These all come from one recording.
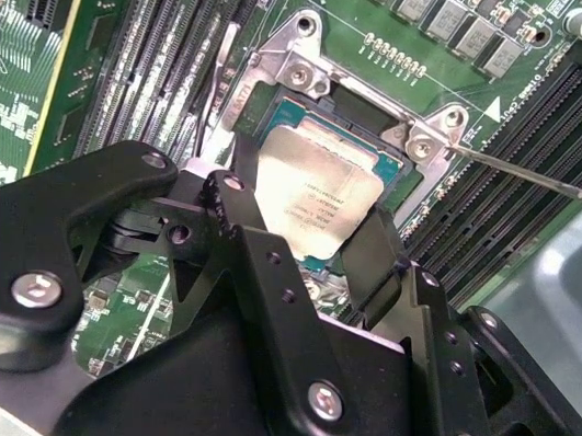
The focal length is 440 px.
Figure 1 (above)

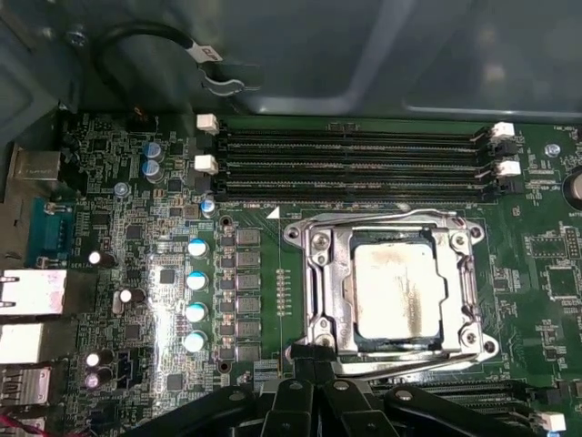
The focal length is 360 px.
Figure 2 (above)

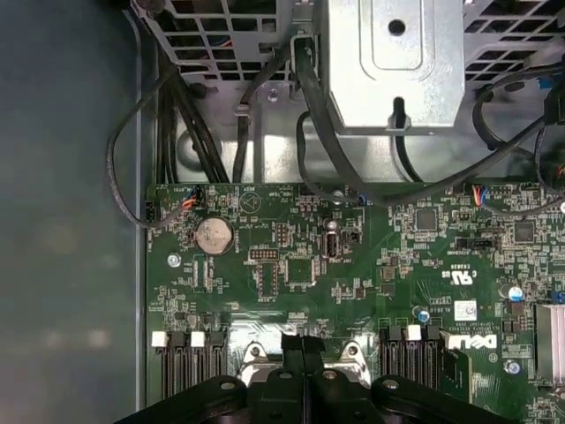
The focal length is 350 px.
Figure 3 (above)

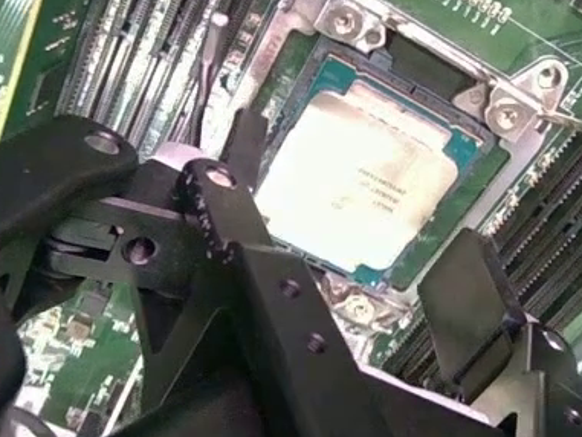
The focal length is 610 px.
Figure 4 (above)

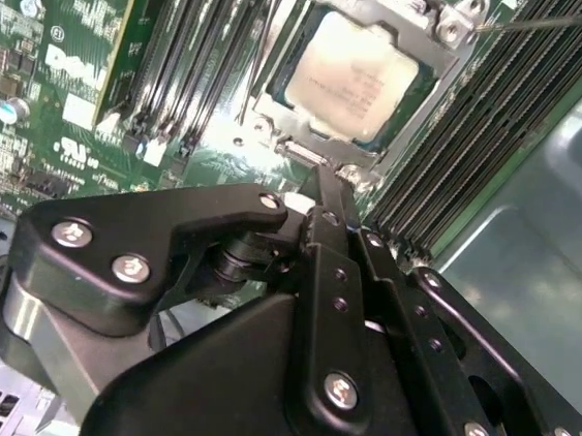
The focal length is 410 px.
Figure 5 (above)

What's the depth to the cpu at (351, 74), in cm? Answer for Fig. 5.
16.1 centimetres.

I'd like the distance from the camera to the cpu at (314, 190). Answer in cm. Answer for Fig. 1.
14.7 centimetres.

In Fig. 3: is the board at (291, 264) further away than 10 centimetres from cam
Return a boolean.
True

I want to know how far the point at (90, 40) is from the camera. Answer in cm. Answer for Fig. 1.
11.2 centimetres.

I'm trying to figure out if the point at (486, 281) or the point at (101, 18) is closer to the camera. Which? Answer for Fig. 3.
The point at (101, 18).

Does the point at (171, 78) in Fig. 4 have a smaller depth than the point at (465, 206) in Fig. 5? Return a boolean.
True

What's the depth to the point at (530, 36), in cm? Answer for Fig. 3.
16.3 centimetres.

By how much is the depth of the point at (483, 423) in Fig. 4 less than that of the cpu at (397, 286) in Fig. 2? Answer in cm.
7.8 centimetres.

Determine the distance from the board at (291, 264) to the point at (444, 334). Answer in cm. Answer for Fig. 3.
9.2 centimetres.

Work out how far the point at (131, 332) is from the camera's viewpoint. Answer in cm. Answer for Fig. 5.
7.3 centimetres.

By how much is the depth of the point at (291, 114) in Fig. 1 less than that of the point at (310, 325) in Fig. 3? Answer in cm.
6.5 centimetres.

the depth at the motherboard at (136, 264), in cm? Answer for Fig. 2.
16.8 centimetres.

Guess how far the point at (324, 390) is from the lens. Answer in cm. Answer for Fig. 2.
10.8 centimetres.

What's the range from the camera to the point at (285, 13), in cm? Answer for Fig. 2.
13.0 centimetres.

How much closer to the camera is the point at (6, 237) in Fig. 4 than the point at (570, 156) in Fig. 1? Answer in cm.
6.7 centimetres.

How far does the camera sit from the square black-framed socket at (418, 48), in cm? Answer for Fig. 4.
14.6 centimetres.

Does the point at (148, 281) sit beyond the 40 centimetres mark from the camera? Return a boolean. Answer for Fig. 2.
False

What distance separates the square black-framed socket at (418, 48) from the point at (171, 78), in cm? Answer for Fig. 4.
6.2 centimetres.

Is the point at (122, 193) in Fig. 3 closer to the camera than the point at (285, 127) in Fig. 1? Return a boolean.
False

